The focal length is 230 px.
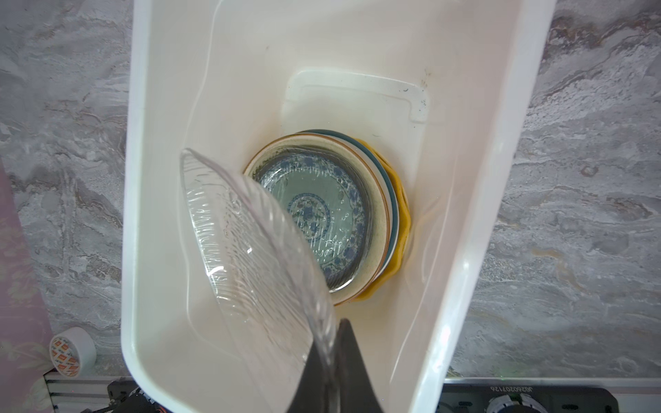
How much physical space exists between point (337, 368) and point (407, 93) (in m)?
0.28

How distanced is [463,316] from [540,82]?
0.27 metres

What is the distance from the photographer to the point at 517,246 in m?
0.27

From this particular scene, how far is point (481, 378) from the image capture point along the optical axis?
11.72 inches

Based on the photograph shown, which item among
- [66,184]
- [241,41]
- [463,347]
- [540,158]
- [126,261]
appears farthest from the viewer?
[66,184]

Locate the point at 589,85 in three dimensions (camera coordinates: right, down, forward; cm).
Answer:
(26.7, -11.2, 23.8)

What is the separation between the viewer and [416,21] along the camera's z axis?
177mm

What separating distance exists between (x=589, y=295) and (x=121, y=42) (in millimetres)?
723

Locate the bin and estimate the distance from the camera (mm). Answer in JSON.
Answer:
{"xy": [451, 214], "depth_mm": 141}

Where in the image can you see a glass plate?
(250,250)

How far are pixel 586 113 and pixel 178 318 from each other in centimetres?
45.4

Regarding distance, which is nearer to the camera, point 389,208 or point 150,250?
point 150,250

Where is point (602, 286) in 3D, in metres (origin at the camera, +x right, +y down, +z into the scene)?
(0.301, 0.087, 0.256)

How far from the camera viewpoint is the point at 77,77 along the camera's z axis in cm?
40.3

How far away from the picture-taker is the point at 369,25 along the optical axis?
0.646 feet

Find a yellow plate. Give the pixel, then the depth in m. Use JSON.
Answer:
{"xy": [402, 214], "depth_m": 0.252}

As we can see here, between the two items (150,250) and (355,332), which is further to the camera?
(355,332)

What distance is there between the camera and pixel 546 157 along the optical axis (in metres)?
0.26

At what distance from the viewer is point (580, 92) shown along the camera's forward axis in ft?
0.79

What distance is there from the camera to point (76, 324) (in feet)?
1.57
